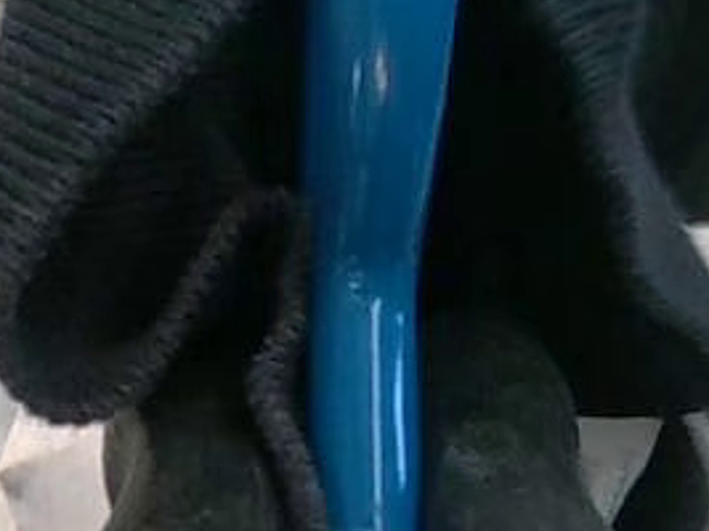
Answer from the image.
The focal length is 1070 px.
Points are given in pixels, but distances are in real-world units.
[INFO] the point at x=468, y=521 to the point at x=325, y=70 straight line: 0.03 meters
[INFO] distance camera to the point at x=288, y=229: 0.08 meters
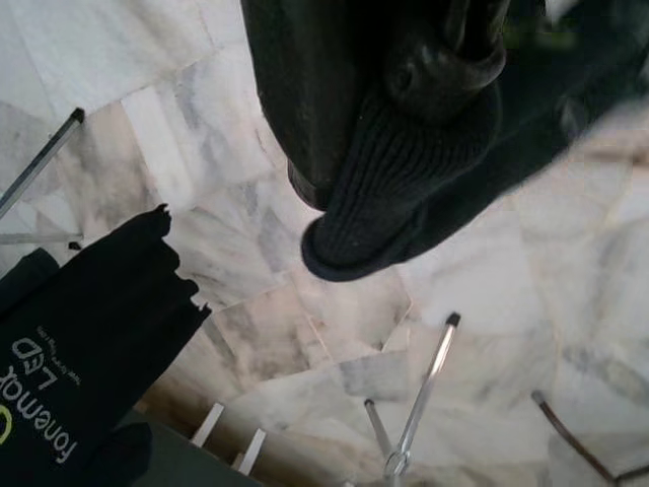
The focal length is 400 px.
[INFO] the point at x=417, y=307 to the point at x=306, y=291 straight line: 0.29 meters
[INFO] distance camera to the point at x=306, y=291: 1.09 meters
